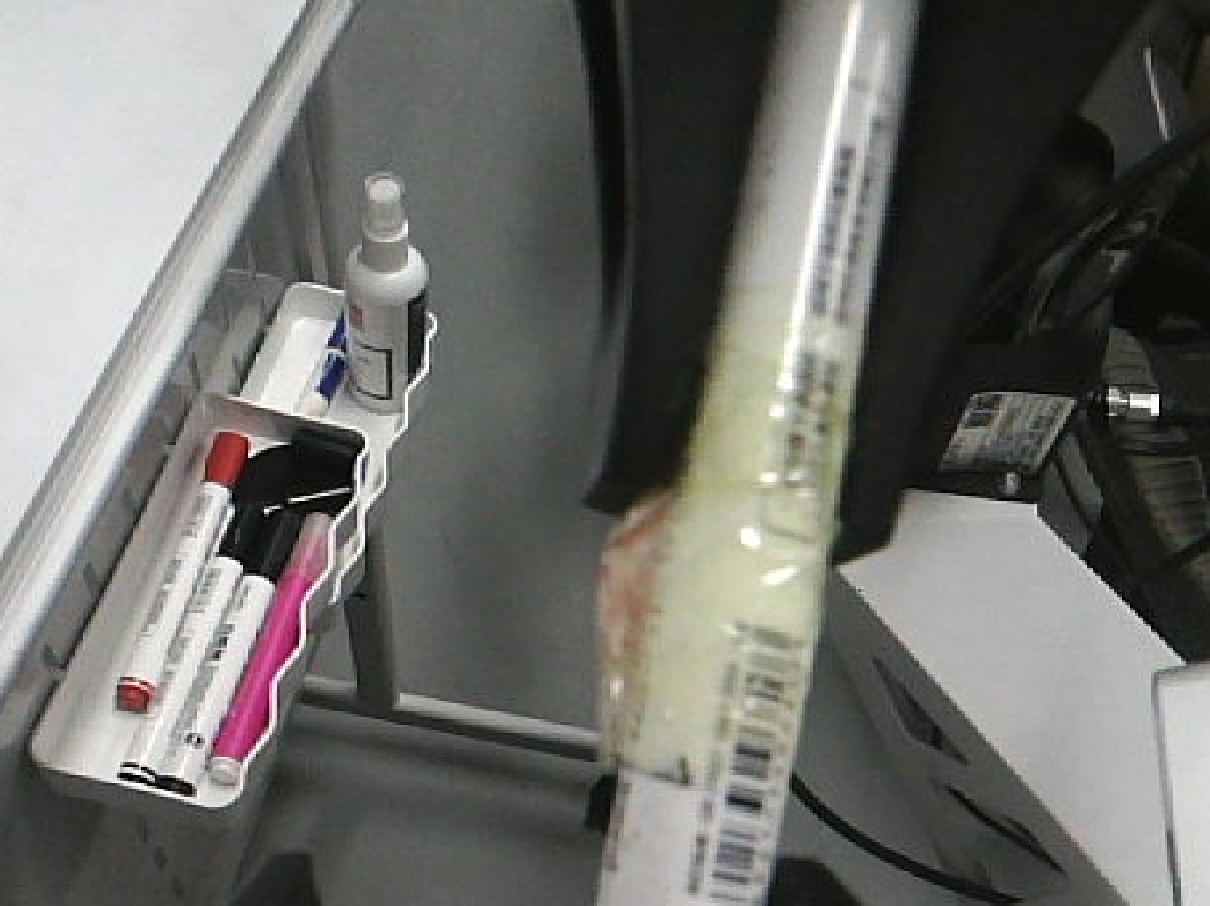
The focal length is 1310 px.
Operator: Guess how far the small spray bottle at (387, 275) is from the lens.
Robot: 63.3 centimeters.
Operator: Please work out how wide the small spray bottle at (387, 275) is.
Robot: 3.9 centimeters.
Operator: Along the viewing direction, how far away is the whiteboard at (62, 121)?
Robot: 43.8 centimeters.
